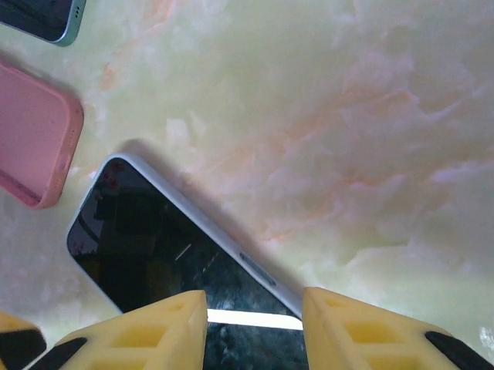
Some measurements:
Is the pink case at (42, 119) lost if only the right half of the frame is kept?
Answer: yes
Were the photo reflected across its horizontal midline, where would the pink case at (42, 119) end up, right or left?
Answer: left
